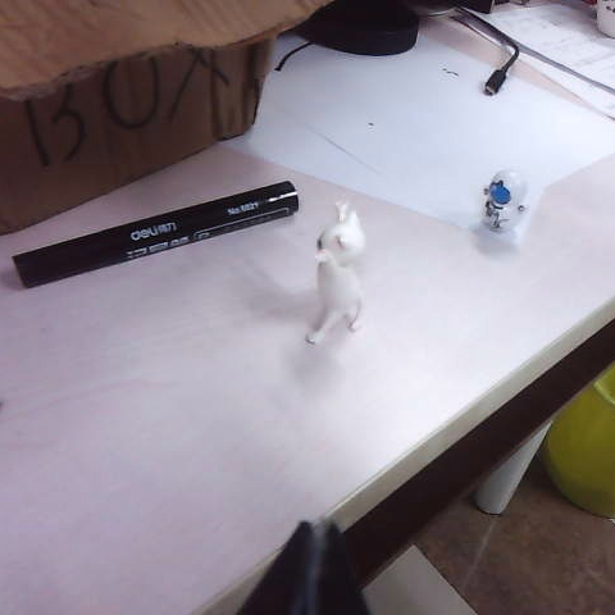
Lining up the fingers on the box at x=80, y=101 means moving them 0.14 m left and 0.03 m up.
